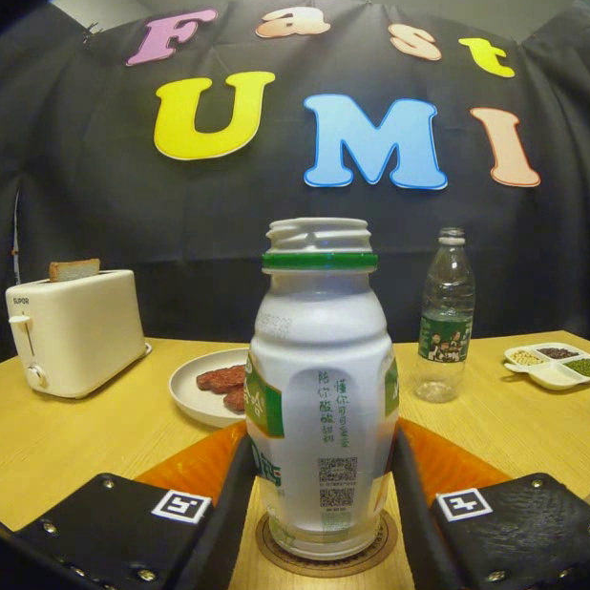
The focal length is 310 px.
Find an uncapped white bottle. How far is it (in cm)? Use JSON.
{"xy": [321, 391], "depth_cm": 9.0}
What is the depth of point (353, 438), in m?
0.09
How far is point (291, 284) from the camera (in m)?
0.10
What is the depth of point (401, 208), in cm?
66.1
